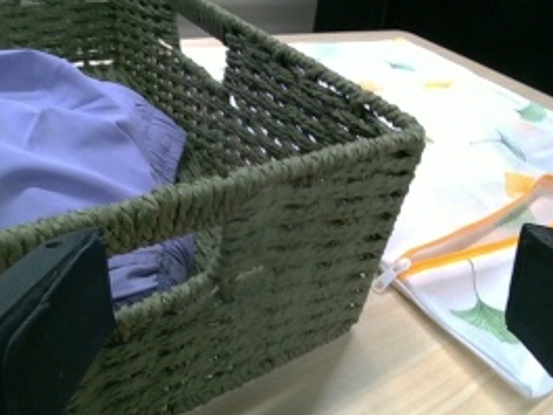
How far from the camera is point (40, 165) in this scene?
0.570ft

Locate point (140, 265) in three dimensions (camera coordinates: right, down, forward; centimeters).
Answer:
(-5.4, 2.3, 17.8)

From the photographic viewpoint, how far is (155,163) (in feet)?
0.992

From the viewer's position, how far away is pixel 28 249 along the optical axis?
0.094m

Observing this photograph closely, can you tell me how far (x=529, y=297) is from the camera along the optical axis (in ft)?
0.291

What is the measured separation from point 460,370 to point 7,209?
0.730 feet

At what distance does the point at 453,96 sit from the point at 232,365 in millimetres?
471

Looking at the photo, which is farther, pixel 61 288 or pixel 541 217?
pixel 541 217

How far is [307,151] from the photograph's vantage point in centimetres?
22.9

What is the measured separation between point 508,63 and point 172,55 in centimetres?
122.0

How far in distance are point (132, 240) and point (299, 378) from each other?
12.9 cm

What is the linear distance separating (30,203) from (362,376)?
0.168 meters

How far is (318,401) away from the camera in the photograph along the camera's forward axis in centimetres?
20.6

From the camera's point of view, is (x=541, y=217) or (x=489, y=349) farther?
(x=541, y=217)

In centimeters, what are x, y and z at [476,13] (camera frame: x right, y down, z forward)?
(58.0, -56.3, 133.0)

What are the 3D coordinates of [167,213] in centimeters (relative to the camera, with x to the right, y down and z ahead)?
(-2.9, 0.2, 12.1)

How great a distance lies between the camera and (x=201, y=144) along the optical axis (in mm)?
329

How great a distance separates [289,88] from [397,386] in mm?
156

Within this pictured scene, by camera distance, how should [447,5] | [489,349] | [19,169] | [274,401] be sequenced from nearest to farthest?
1. [19,169]
2. [274,401]
3. [489,349]
4. [447,5]

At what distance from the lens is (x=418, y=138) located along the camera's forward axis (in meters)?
0.168

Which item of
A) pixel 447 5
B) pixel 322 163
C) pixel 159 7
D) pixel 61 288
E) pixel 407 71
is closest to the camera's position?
pixel 61 288

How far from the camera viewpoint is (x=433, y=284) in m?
0.275

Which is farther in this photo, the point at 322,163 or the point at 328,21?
the point at 328,21
